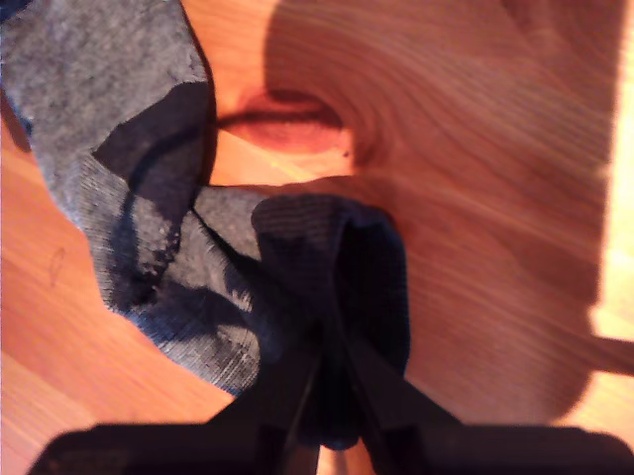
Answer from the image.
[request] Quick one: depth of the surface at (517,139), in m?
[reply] ~0.122 m
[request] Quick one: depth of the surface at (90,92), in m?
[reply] ~0.152 m
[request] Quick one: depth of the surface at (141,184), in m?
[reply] ~0.149 m
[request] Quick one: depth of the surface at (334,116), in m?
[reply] ~0.137 m
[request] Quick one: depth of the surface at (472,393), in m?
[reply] ~0.140 m
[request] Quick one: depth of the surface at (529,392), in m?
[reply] ~0.134 m
